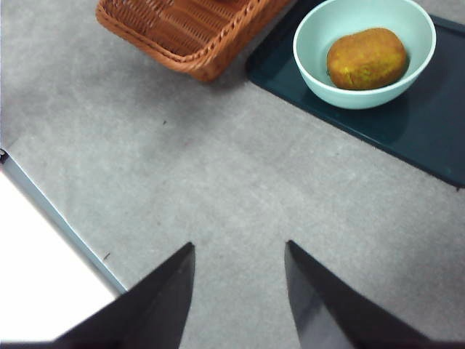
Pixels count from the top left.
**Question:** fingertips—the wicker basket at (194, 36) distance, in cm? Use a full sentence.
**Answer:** Measured from the fingertips, the wicker basket at (194, 36) is 36.4 centimeters away.

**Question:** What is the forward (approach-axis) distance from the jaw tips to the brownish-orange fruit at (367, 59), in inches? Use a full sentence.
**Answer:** Along the gripper's pointing direction, the brownish-orange fruit at (367, 59) lies ahead of the fingertips by 8.4 inches.

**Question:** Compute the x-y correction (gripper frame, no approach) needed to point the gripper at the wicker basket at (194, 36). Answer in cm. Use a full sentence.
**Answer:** The alignment correction needed for the wicker basket at (194, 36) in the gripper's frame is 5.6 centimeters to the left and 8.3 centimeters up.

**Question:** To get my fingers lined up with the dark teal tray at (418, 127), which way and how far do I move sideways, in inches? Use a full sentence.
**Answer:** To line the gripper up with the dark teal tray at (418, 127), it needs to move 6.6 inches to the right.

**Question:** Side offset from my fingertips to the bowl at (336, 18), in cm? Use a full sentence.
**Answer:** For the fingers to line up with the bowl at (336, 18), the hand should shift 10.0 centimeters to the right.

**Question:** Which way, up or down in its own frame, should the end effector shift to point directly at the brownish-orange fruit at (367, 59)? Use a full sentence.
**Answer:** For pointing at the brownish-orange fruit at (367, 59), the required vertical shift in gripper coordinates is up.

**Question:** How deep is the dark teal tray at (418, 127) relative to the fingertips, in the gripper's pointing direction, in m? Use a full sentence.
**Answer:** Moving straight along its axis, the tool tip reaches the level of the dark teal tray at (418, 127) after 0.199 meters.

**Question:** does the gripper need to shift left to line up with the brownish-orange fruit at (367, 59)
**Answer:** no

